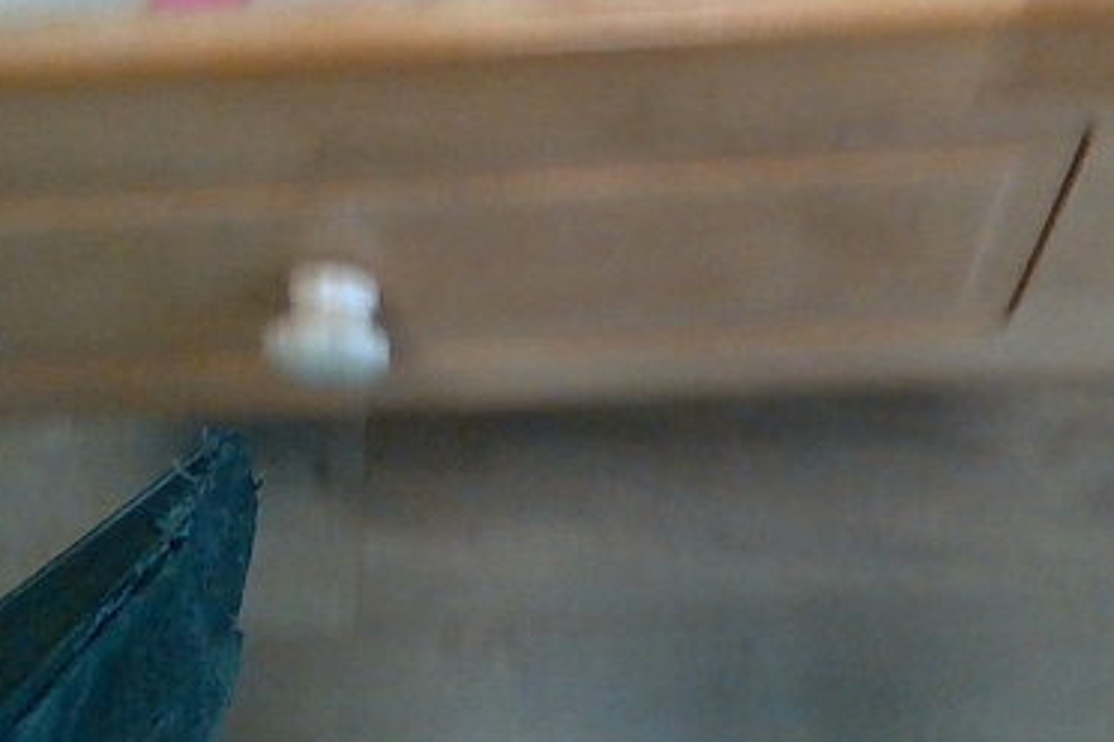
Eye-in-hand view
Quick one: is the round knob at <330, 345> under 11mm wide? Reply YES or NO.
NO

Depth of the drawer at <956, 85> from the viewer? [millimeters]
203

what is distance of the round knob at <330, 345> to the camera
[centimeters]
24

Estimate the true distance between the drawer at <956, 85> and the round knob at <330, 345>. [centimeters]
13

